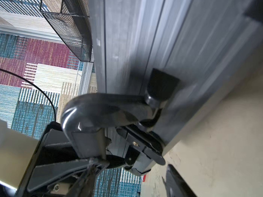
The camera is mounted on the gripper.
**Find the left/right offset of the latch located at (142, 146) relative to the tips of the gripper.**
Right by 0.4 in.

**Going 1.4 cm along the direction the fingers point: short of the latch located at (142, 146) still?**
Yes.

